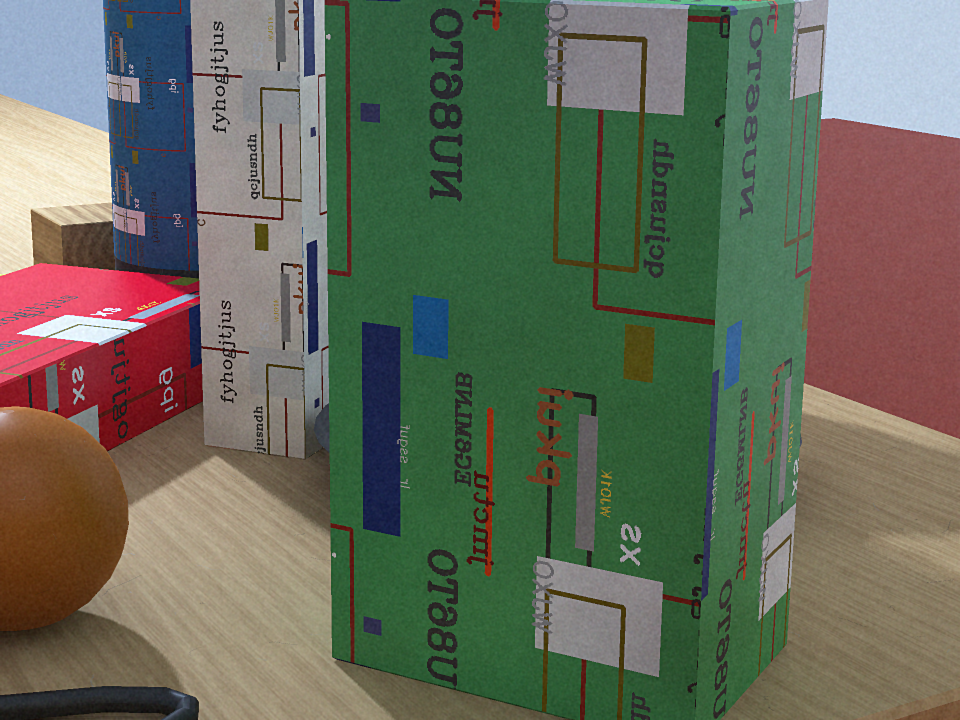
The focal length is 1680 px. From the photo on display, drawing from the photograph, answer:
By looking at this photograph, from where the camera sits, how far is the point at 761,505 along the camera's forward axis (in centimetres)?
39.2

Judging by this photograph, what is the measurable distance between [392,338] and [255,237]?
0.582 ft

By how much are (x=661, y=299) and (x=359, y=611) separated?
11.5cm

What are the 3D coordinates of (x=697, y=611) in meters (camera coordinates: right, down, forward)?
(0.047, 0.054, 0.364)

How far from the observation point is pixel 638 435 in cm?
36.1

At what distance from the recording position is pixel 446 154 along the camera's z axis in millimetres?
368

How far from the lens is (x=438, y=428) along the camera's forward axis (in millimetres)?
385

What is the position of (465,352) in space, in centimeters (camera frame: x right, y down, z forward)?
(-0.3, -0.2, 37.7)

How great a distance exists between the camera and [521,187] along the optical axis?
0.361m

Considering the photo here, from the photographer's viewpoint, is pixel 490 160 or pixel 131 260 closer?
pixel 490 160

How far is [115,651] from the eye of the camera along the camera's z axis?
0.419m

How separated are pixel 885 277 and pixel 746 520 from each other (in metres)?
3.491

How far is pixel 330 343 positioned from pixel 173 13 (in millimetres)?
289

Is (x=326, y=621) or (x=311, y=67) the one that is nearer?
(x=326, y=621)

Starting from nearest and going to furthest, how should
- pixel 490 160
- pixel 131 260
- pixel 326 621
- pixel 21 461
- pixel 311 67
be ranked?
pixel 490 160
pixel 21 461
pixel 326 621
pixel 311 67
pixel 131 260

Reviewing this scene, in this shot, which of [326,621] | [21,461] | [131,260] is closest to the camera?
[21,461]

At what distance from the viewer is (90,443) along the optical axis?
424 millimetres

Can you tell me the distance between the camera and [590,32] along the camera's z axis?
345 millimetres

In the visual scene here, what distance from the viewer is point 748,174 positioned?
1.156ft

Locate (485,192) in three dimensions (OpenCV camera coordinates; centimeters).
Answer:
(0.1, -3.6, 36.5)

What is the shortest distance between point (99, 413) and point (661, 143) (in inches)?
11.09

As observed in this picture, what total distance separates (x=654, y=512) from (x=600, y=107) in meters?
0.088

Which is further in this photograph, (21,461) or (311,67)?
(311,67)
